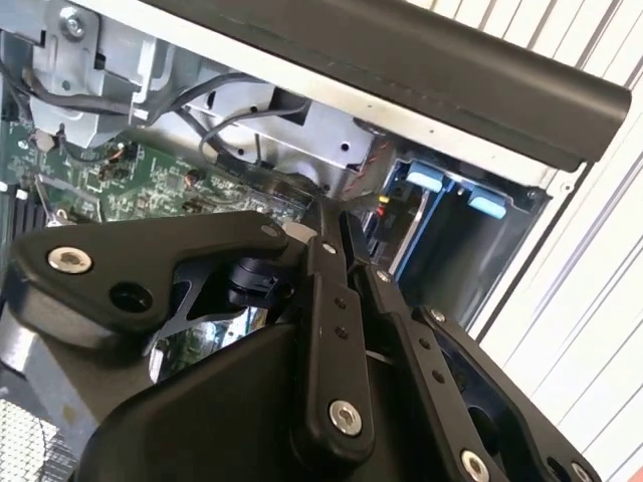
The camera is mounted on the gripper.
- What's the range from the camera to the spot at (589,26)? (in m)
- 0.277 m
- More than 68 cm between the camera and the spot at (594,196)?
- no
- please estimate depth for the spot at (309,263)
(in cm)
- 11.5 cm
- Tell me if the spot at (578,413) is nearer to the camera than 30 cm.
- no
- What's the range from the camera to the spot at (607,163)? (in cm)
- 30.8 cm
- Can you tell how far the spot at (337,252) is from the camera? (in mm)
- 128 mm
